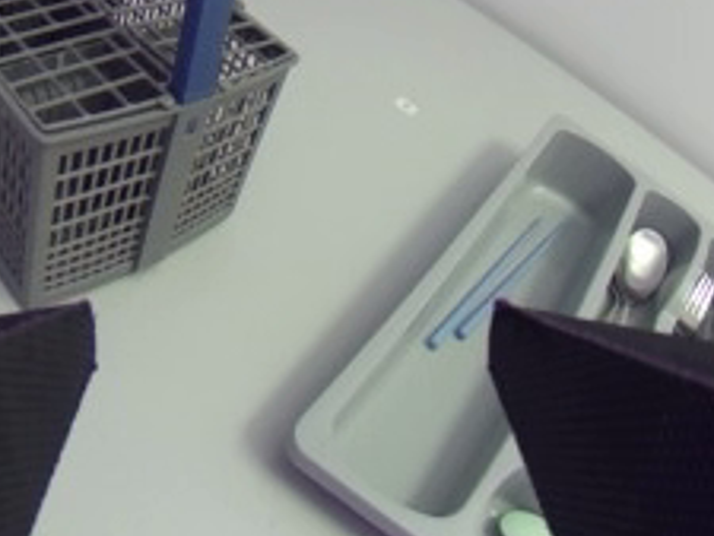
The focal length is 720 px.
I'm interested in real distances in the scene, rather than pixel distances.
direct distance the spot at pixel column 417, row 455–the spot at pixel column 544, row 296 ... 16.8 cm
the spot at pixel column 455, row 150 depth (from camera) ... 56.1 cm
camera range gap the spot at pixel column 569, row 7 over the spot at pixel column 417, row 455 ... 36.6 cm
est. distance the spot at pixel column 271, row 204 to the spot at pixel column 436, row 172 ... 14.5 cm
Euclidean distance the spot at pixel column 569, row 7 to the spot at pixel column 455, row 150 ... 29.5 cm
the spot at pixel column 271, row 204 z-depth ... 44.5 cm
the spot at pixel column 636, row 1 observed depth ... 68.3 cm
